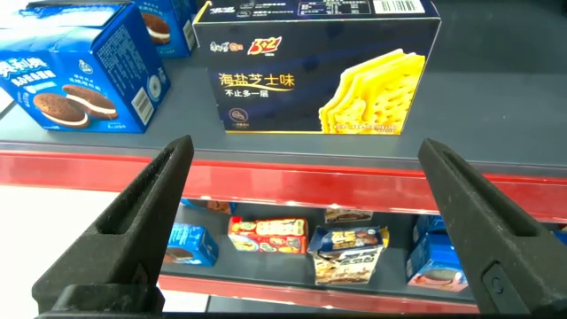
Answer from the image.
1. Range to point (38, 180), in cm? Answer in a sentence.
Relative to the camera, point (38, 180) sits at a depth of 28.4 cm.
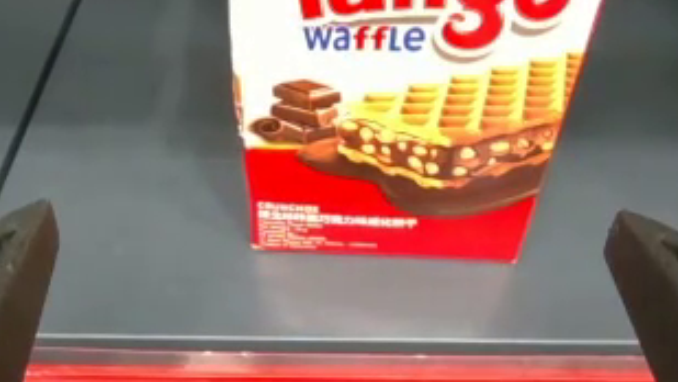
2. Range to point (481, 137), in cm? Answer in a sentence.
Relative to the camera, point (481, 137) sits at a depth of 22.3 cm.
